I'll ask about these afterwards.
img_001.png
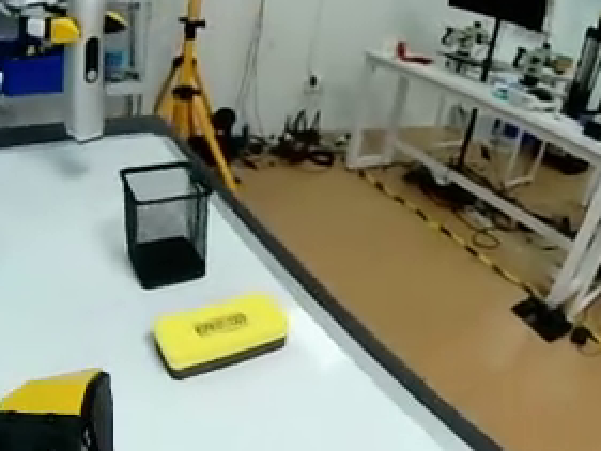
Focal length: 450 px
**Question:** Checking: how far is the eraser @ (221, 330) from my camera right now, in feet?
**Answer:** Approximately 1.2 feet.

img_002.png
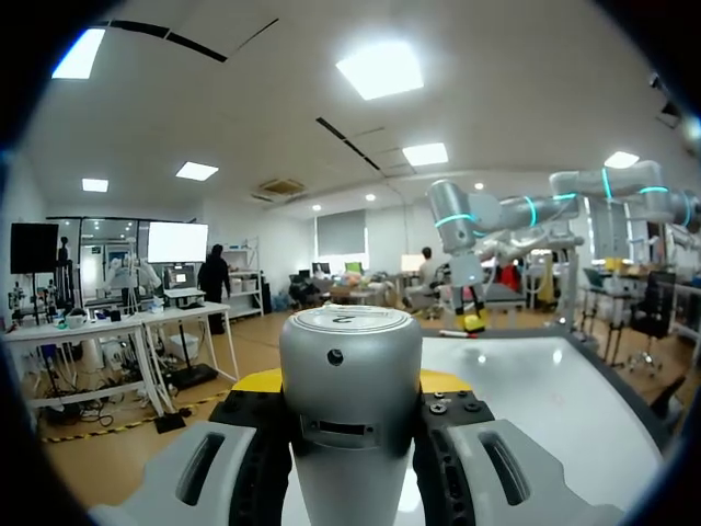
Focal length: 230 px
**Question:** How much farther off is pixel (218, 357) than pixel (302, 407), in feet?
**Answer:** Approximately 7.3 feet.

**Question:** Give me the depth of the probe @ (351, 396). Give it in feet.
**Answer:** Approximately 0.2 feet.

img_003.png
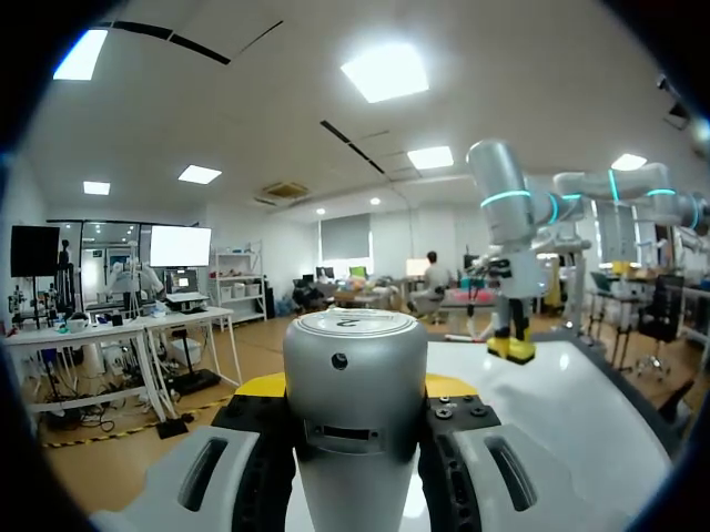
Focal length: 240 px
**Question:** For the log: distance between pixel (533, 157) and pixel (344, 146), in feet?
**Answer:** Approximately 9.5 feet.

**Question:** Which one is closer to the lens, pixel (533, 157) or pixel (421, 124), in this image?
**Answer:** Pixel (421, 124).

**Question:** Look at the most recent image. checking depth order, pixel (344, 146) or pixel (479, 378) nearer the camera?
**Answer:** Pixel (479, 378).

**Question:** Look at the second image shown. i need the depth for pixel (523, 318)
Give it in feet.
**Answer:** Approximately 10.2 feet.

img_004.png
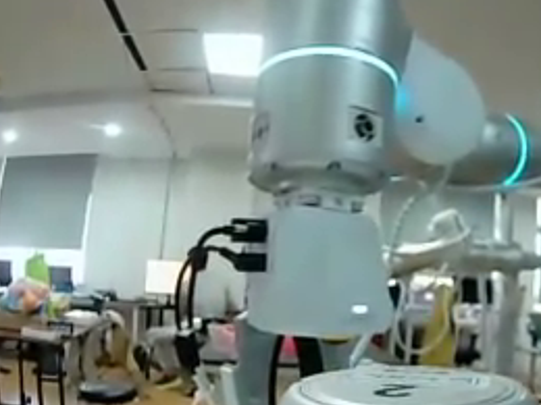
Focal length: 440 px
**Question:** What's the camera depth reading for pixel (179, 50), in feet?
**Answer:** Approximately 10.5 feet.

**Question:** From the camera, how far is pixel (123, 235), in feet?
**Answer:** Approximately 15.7 feet.

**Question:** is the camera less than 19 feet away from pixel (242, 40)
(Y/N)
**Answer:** Y.

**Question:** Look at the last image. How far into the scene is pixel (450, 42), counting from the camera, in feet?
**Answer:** Approximately 8.7 feet.

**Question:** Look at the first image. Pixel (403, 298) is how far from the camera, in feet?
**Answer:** Approximately 5.7 feet.

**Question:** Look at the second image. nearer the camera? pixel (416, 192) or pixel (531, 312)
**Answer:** Pixel (531, 312).

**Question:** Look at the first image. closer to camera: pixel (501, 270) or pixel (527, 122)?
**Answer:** Pixel (527, 122).

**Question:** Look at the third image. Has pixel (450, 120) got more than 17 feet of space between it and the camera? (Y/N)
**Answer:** N.

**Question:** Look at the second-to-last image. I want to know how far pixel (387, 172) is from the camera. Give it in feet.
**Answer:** Approximately 12.1 feet.

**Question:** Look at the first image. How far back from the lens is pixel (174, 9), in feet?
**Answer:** Approximately 7.2 feet.

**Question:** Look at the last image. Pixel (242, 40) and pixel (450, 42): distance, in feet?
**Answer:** Approximately 4.5 feet.

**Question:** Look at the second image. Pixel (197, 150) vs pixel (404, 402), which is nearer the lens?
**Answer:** Pixel (404, 402).

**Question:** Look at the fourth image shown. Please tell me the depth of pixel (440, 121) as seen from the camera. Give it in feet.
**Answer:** Approximately 1.1 feet.

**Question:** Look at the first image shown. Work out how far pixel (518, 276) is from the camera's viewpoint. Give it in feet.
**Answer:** Approximately 6.4 feet.

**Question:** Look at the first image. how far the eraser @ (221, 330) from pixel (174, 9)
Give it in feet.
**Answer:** Approximately 7.6 feet.

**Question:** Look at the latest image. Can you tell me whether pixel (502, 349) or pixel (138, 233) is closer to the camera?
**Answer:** Pixel (502, 349).

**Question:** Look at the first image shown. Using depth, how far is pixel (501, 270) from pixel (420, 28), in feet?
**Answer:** Approximately 7.0 feet.

